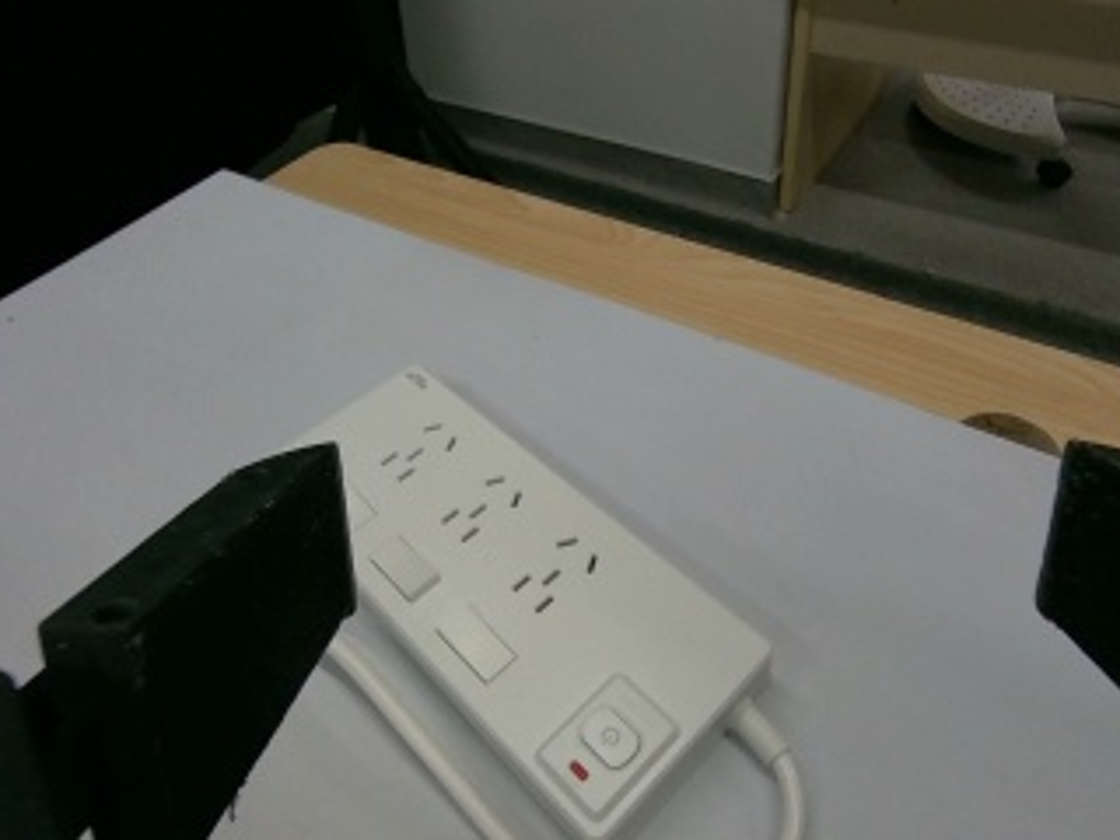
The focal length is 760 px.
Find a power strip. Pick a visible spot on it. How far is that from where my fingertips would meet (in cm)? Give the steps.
Where the fingertips would meet: pixel (685, 463), depth ≈ 11.2 cm
Power strip: pixel (533, 614), depth ≈ 26.9 cm
Ahead = object depth - fingertip depth = 26.9 - 11.2 = 15.7 cm
Right of the fingertips ≈ -4.1 cm
Down from the fingertips ≈ 6.3 cm
Total distance = √(ahead² + right² + down²) = √(15.7² + (-4.1)² + 6.3²) = 17.4 cm
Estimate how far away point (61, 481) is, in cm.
36.1
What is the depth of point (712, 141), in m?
1.518
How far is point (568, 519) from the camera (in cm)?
29.7
